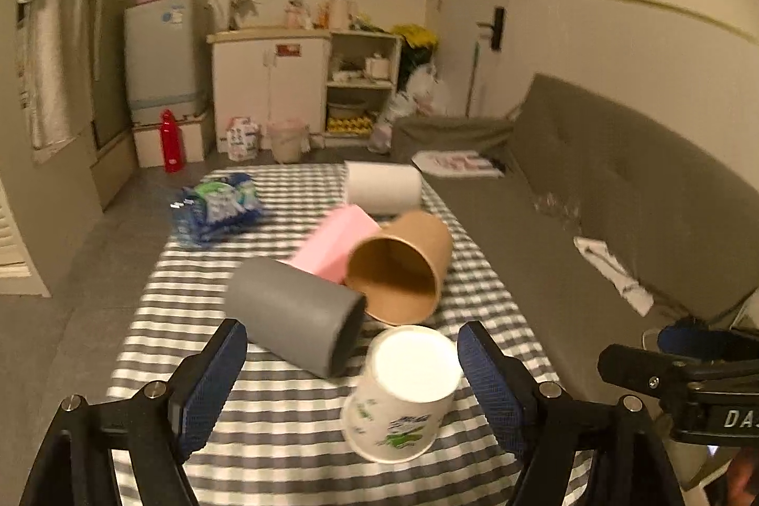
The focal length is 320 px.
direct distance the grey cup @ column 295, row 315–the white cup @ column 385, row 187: 24.0 cm
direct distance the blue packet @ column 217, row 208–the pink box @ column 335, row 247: 15.6 cm
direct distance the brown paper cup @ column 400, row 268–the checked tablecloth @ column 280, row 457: 22.7 cm
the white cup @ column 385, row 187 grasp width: 7.0 cm
